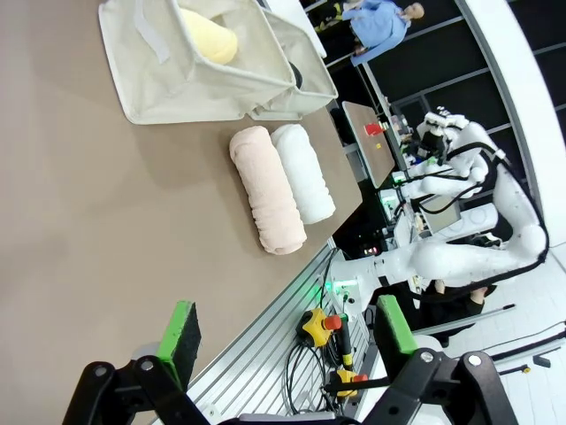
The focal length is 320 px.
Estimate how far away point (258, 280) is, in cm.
50.5
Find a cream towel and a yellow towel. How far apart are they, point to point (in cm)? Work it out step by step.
Cream towel: pixel (254, 155), depth ~ 50.6 cm
Yellow towel: pixel (215, 40), depth ~ 47.4 cm
Offset in the image plane ~ 20.9 cm
Depth offset = 50.6 - 47.4 = 3.2 cm
Distance = sqrt(offset in the image plane**2 + depth offset**2) = sqrt(20.9**2 + 3.2**2) = 21.1 cm
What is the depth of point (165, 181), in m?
0.401
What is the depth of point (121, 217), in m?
0.329
